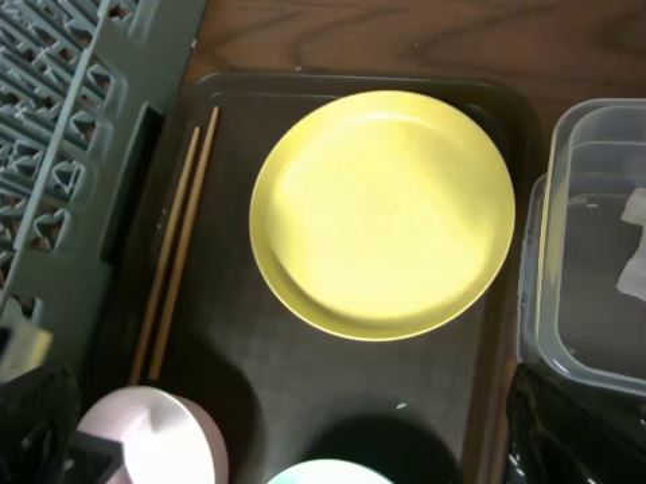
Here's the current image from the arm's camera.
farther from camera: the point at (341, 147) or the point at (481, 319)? the point at (341, 147)
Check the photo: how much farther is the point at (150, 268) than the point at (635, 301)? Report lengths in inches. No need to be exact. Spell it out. three inches
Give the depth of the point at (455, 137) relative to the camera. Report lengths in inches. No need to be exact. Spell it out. thirteen inches
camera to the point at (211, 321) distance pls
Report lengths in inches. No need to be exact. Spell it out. thirteen inches
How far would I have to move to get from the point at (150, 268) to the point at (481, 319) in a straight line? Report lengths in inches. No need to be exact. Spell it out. ten inches
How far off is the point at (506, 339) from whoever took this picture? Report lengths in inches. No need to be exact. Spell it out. eleven inches
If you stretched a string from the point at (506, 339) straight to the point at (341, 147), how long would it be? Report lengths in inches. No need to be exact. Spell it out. seven inches
